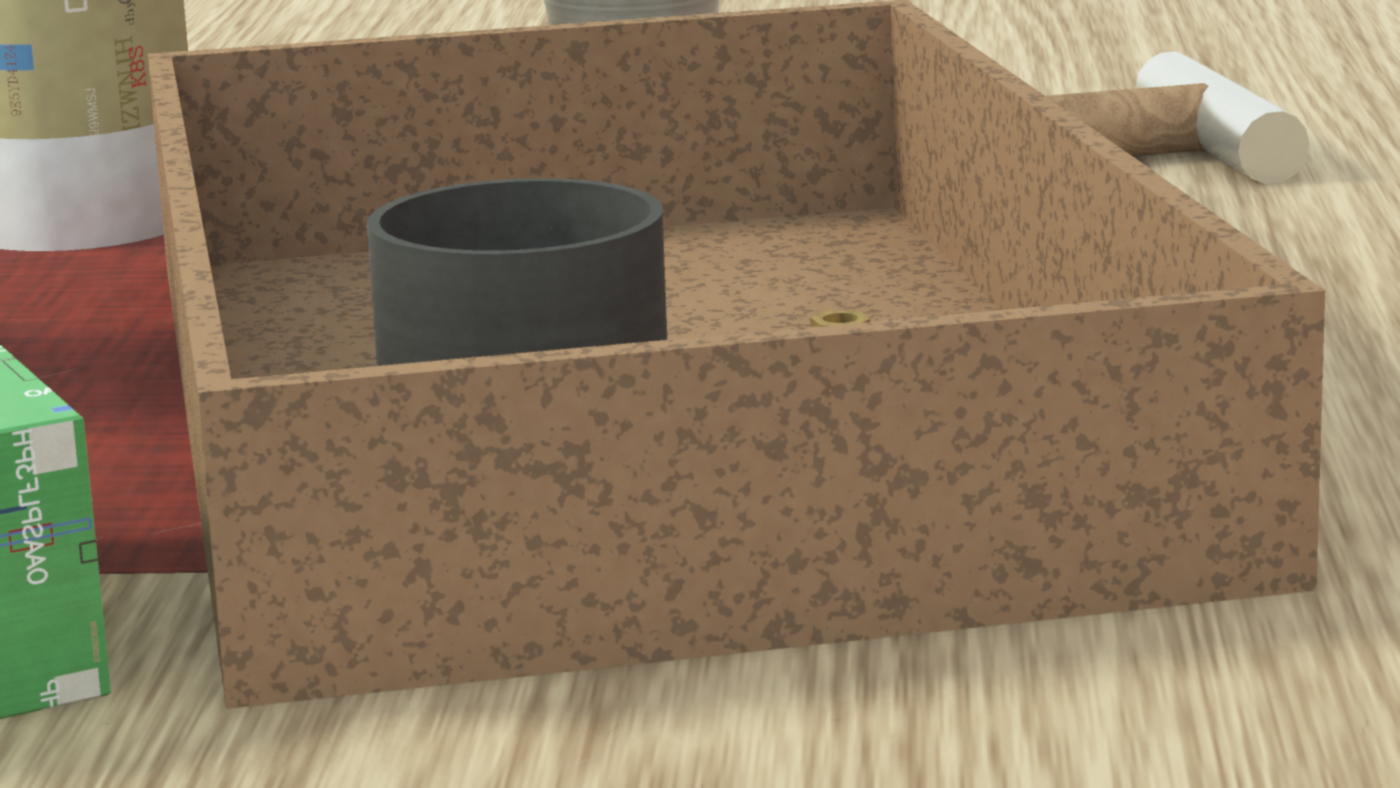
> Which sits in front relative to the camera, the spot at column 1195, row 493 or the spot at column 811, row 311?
The spot at column 1195, row 493.
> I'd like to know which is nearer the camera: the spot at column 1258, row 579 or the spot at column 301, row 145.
The spot at column 1258, row 579.
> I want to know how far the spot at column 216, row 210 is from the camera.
41.3 inches.
